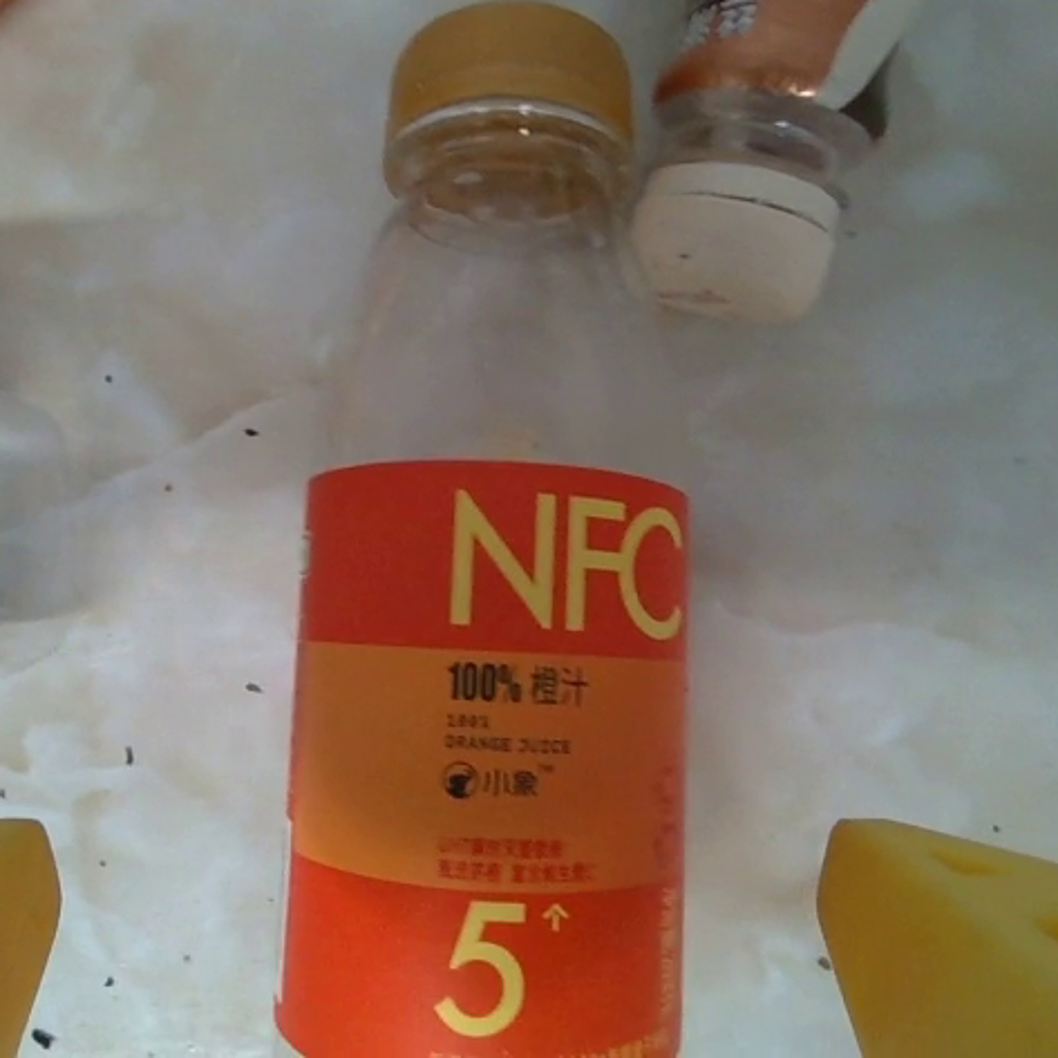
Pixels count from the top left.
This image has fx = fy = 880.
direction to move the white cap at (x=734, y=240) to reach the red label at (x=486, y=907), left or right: left
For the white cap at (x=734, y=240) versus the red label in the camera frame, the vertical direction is up.
